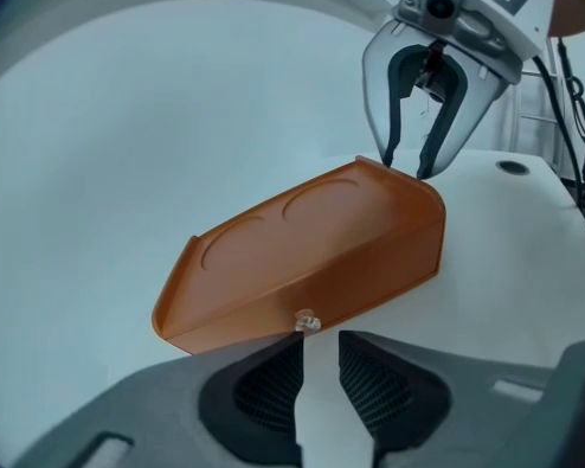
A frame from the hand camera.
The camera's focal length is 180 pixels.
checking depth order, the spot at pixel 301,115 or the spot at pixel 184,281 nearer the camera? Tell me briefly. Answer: Going with the spot at pixel 184,281.
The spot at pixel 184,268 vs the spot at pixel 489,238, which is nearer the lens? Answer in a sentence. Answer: The nearer one is the spot at pixel 489,238.
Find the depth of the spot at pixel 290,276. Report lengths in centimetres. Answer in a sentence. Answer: I'd estimate 11.0 cm.
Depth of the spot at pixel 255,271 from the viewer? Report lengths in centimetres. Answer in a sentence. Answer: The spot at pixel 255,271 sits about 13.0 cm away.
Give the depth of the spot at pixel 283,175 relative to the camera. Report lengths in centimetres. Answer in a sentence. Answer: The depth is 46.6 cm.
